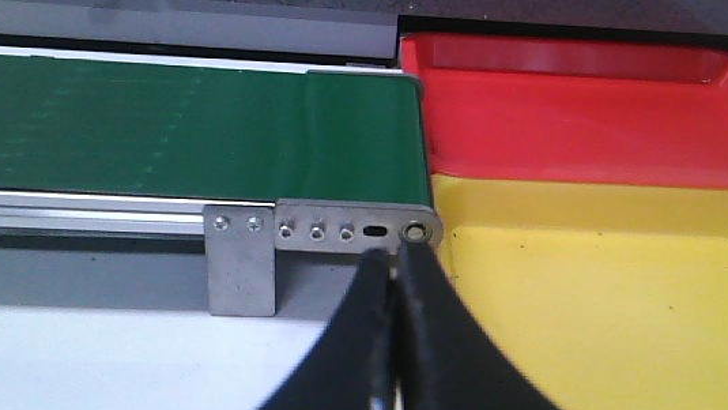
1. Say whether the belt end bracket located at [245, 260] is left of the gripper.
yes
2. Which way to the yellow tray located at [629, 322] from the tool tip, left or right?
right
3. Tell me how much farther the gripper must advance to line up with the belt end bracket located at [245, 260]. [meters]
0.186 metres
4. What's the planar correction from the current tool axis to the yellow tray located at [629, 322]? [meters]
right 0.120 metres, down 0.157 metres
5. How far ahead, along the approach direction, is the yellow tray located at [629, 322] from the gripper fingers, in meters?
0.199 metres
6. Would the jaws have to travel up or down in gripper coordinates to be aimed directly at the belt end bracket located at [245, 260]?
down
